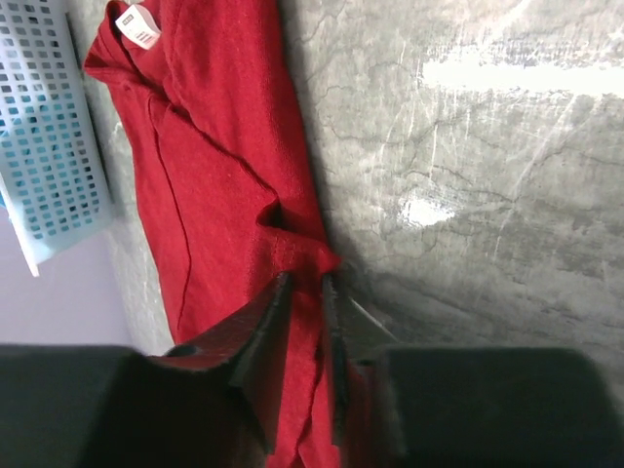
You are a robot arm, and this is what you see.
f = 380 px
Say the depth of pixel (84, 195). 0.46 meters, roughly.
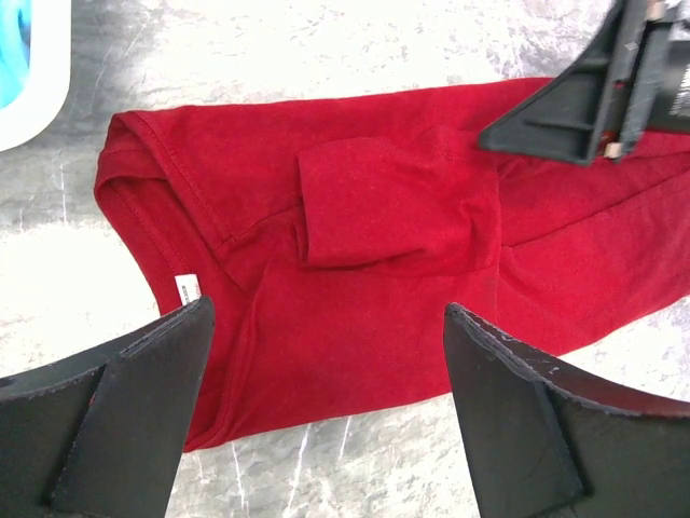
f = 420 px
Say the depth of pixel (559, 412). 0.07 meters, roughly.
